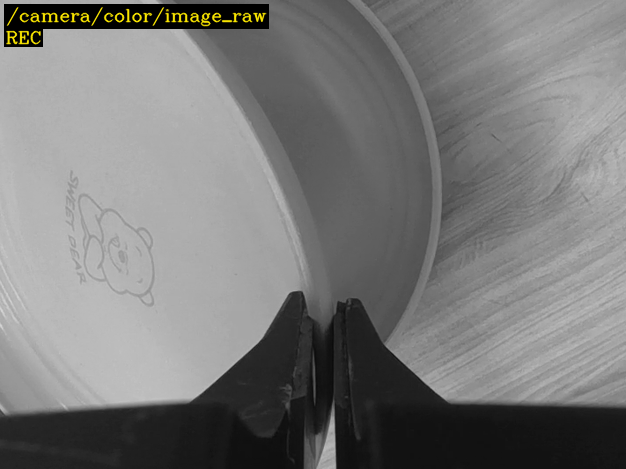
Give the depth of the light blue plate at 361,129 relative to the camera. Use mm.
Roughly 221 mm from the viewpoint.

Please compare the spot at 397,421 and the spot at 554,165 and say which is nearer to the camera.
The spot at 397,421 is closest.

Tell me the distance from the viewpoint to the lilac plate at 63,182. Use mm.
Roughly 186 mm from the viewpoint.

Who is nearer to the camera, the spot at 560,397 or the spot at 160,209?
The spot at 160,209 is in front.

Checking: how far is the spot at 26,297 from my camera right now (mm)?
The depth is 215 mm.

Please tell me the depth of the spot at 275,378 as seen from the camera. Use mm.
Approximately 91 mm.

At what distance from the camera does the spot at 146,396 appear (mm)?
Estimated at 201 mm.

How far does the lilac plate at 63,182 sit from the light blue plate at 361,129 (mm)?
Around 108 mm.

